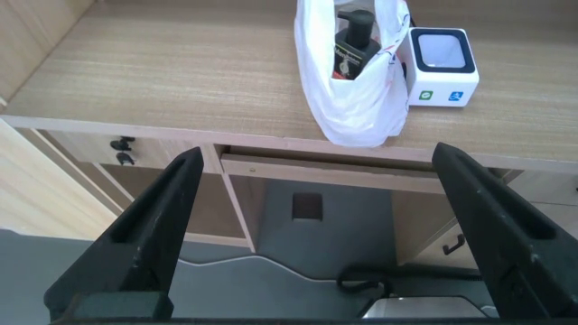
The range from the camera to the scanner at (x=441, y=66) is 43 centimeters.
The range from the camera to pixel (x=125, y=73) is 49 centimeters.
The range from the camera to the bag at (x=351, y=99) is 32 centimeters.
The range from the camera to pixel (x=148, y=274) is 8 centimeters.
